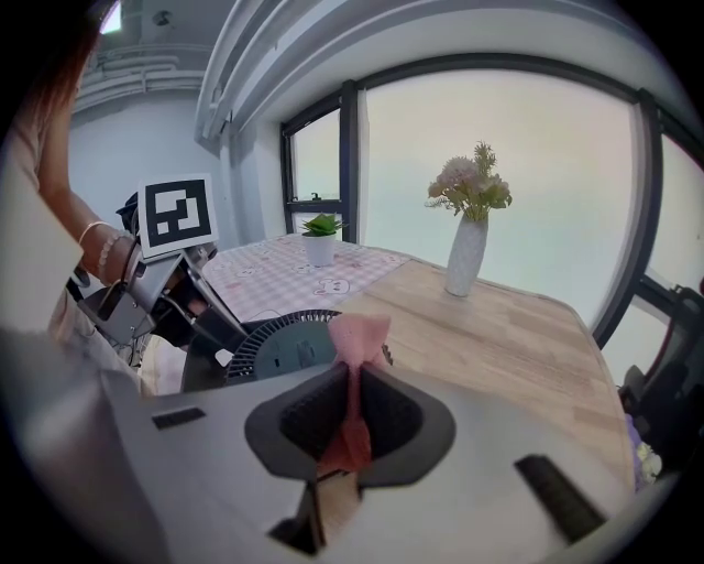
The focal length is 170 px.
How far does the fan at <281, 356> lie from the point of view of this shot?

around 0.121 metres

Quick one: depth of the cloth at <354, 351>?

around 0.105 metres

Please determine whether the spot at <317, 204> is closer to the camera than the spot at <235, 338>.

no

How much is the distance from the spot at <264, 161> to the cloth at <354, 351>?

around 1.953 metres

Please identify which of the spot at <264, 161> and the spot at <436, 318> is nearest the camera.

the spot at <436, 318>

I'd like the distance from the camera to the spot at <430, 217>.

around 0.875 metres

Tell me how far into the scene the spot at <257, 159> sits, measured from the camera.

around 1.257 metres

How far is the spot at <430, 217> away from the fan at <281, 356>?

around 1.003 metres

